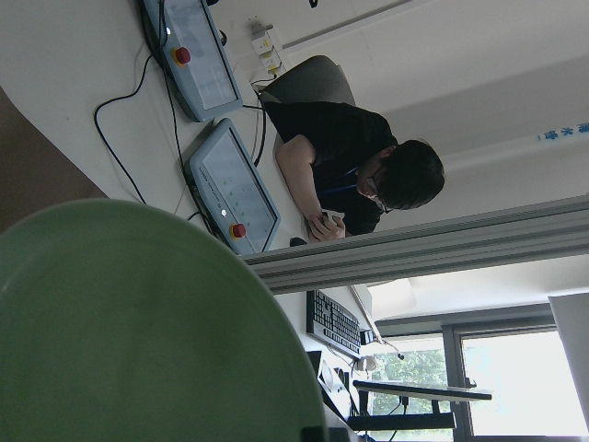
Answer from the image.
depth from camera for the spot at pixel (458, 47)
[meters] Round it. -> 2.3 meters
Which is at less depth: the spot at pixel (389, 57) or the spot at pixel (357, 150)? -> the spot at pixel (357, 150)
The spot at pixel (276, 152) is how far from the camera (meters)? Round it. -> 1.3 meters
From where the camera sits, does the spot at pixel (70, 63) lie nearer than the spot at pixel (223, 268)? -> no
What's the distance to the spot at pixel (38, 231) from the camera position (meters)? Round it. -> 0.2 meters
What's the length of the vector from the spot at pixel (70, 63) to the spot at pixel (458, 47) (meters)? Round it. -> 2.2 meters
